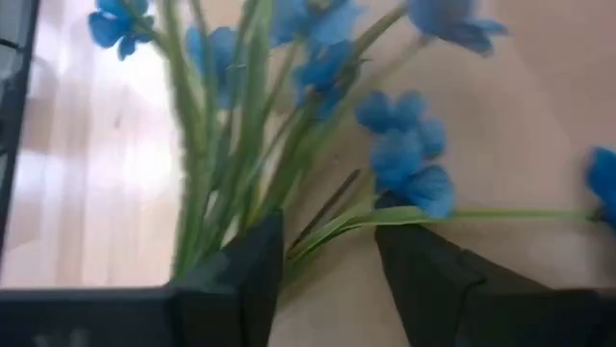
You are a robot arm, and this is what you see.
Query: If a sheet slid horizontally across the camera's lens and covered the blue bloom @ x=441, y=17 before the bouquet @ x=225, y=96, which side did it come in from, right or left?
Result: Right.
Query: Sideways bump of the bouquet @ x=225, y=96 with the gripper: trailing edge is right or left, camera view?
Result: Right.
